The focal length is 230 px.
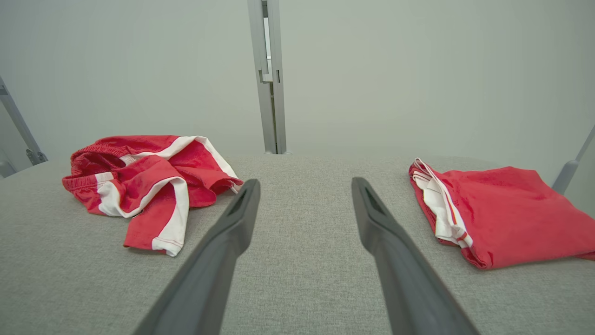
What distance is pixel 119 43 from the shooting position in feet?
2.21

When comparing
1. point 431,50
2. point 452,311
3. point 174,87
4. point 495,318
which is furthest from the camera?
point 174,87

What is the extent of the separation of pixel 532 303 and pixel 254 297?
9.90 inches

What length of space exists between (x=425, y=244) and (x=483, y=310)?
74 millimetres

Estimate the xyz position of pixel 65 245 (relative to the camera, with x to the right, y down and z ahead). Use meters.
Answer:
(-0.278, 0.095, 0.261)

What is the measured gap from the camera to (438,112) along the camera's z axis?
2.239 feet

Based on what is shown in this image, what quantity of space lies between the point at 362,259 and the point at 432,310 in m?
0.20

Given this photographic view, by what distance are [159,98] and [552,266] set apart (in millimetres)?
953

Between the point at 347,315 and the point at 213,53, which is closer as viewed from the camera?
the point at 347,315

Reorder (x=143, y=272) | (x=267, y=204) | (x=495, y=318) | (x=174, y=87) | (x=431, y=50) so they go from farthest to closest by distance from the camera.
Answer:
(x=174, y=87)
(x=431, y=50)
(x=267, y=204)
(x=143, y=272)
(x=495, y=318)

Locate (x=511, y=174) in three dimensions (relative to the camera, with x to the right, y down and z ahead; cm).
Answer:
(30.7, 1.1, 32.0)

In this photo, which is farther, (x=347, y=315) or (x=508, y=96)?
(x=508, y=96)

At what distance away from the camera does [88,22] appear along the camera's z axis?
65.2 cm

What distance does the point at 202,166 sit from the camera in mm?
377

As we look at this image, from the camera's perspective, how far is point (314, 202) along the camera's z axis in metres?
0.32

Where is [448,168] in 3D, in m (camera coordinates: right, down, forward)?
(0.275, 0.003, 0.415)

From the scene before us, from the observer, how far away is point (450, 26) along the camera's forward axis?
22.80 inches

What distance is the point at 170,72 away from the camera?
703mm

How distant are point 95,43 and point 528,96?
1.31 meters

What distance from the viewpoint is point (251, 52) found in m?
0.66

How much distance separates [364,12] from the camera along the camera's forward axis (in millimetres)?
585

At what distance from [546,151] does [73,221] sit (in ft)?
3.87

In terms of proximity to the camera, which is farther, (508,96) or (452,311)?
(508,96)
